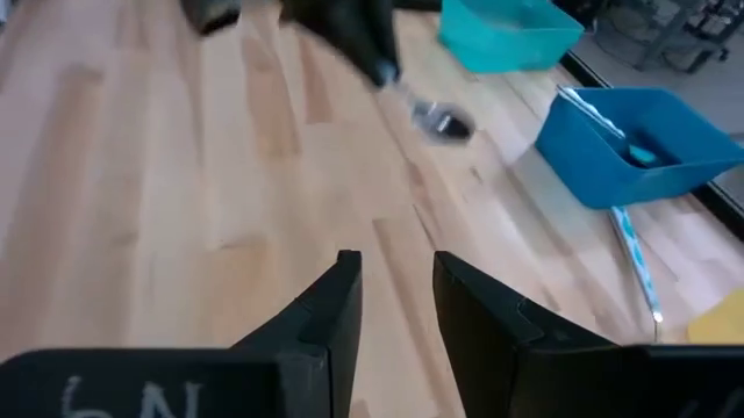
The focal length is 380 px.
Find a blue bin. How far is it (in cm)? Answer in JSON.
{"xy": [505, 35], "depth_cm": 49.4}
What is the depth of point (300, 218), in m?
0.310
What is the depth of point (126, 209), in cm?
28.2
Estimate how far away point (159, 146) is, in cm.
32.8
